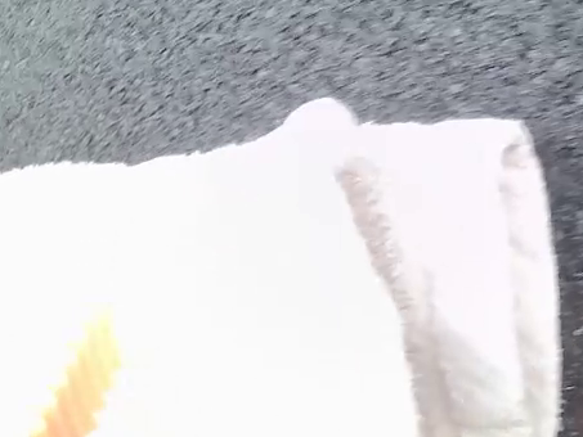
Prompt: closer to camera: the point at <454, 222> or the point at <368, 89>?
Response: the point at <454, 222>

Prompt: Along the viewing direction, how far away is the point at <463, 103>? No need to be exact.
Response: 5 in

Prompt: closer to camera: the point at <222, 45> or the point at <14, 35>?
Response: the point at <222, 45>

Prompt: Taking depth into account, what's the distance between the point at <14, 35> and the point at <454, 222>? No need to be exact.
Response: 6 in

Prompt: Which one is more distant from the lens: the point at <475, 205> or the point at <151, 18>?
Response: the point at <151, 18>

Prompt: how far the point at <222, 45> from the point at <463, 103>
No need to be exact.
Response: 2 in

